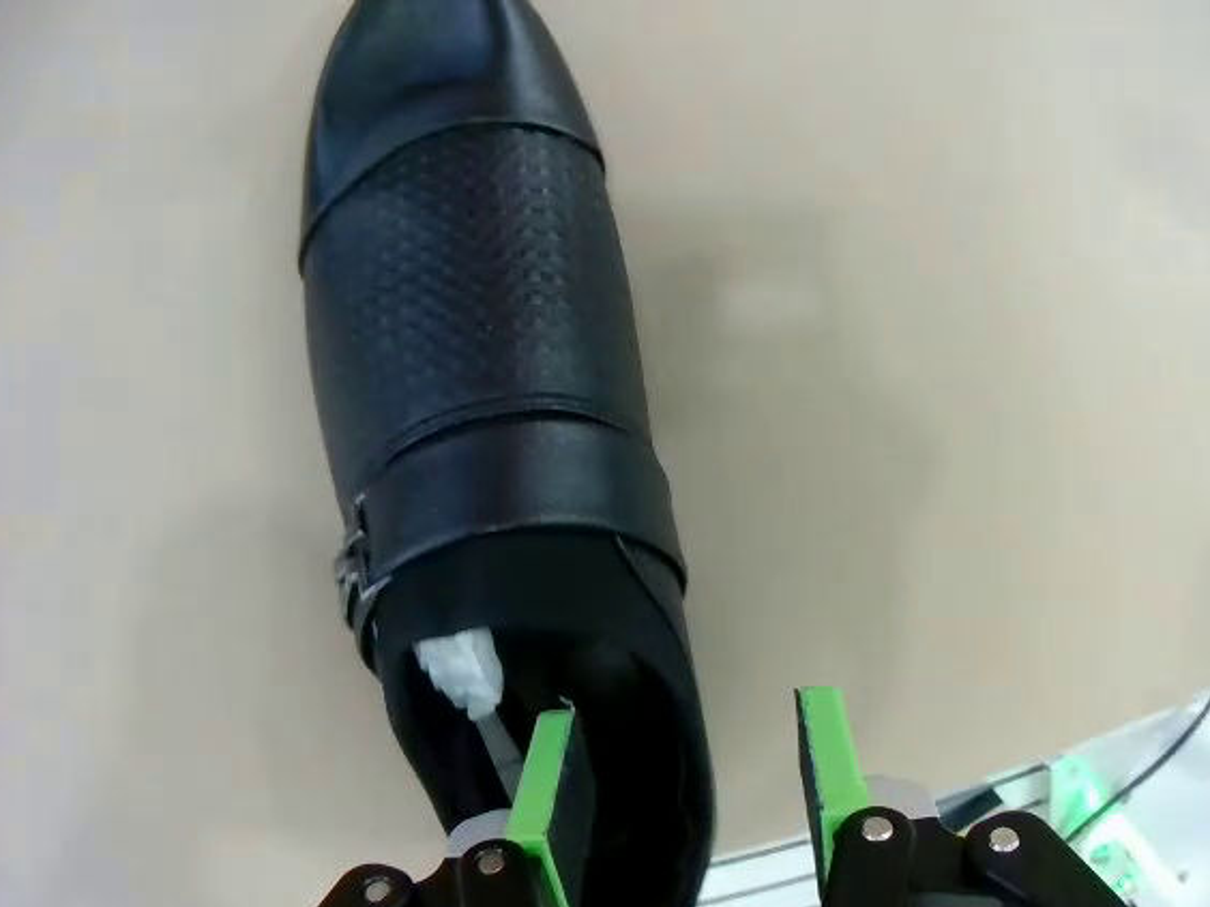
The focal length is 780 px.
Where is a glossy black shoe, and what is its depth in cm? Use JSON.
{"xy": [485, 419], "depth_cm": 14.8}
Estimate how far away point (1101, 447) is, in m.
0.25
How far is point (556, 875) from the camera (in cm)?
10.7
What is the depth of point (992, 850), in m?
0.09
